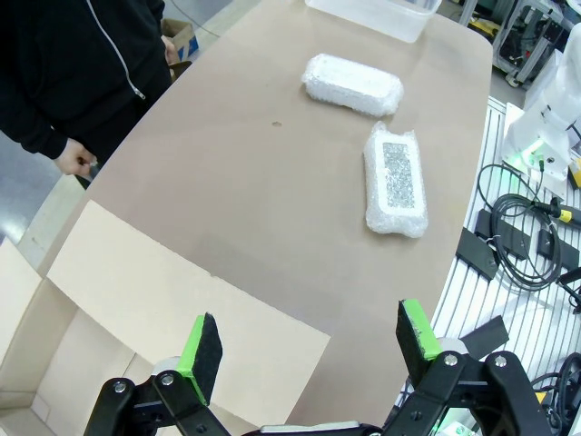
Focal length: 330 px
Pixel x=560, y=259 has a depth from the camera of 60.7 cm.
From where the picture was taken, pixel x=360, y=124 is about 55.9 cm away.
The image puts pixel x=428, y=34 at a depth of 68.2 cm.
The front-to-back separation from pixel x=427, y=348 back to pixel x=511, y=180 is 60.3 cm.
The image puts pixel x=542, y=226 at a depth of 65.6 cm.
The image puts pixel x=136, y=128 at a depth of 53.6 cm.
